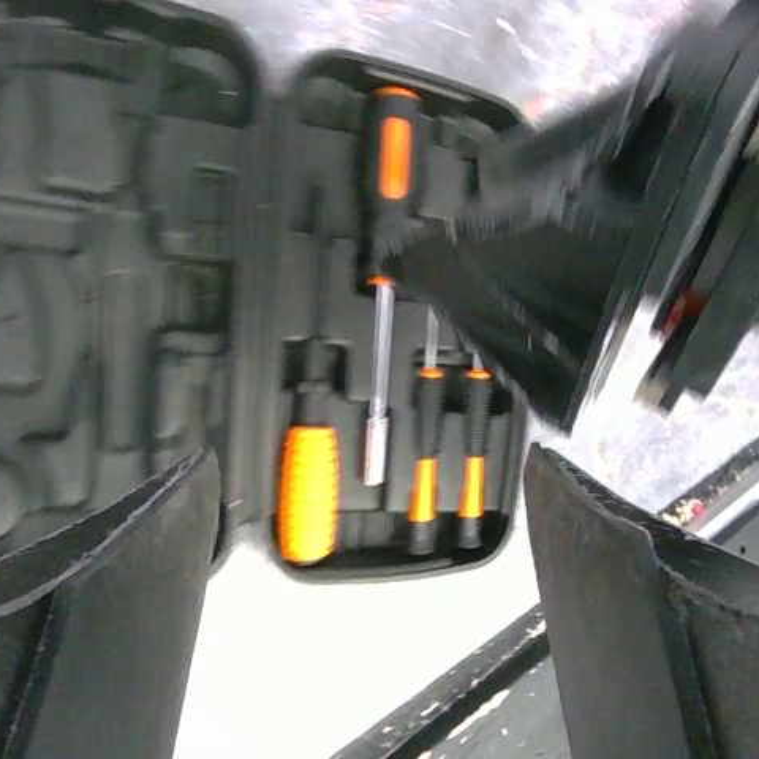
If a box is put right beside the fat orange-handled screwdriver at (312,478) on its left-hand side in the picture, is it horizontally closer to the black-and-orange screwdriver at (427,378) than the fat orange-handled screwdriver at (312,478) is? no
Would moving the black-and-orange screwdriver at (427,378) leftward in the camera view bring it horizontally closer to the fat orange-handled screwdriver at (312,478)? yes
